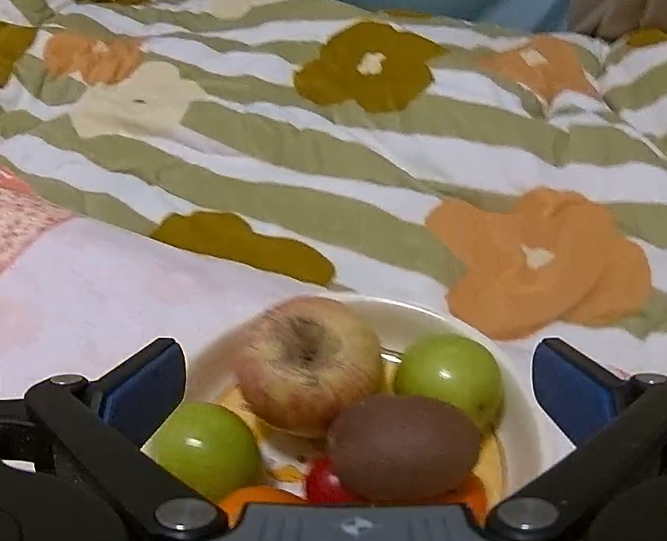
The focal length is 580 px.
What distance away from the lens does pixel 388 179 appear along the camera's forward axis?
763 mm

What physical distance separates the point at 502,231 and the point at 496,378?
17.39 inches

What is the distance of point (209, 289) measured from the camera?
39.2 centimetres

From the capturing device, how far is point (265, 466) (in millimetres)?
282

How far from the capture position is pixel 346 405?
0.860ft

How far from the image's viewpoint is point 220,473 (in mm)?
242

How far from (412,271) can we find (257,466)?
420 millimetres

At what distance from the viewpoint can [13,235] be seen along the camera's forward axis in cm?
43.7

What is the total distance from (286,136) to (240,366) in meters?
0.616

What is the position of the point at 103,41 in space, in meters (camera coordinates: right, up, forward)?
(-0.488, 0.468, 1.084)

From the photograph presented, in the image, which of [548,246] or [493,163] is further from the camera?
[493,163]

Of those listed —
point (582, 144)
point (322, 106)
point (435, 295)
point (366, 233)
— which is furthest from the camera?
point (322, 106)

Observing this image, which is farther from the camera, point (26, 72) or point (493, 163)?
point (26, 72)

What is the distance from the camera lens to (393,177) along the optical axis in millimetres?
766

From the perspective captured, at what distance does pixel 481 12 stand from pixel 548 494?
1.490m

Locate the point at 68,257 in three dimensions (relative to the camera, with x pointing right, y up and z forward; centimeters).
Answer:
(-20.4, 0.7, 41.7)

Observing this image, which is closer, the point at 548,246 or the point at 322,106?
the point at 548,246

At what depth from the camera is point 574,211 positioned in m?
0.693

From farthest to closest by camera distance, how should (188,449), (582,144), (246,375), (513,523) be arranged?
1. (582,144)
2. (246,375)
3. (188,449)
4. (513,523)

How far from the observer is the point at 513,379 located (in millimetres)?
289

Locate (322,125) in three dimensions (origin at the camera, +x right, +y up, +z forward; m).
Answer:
(-0.016, 0.217, 0.855)

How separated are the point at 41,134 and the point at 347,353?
878 millimetres

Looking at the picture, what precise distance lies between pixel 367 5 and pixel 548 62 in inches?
24.93
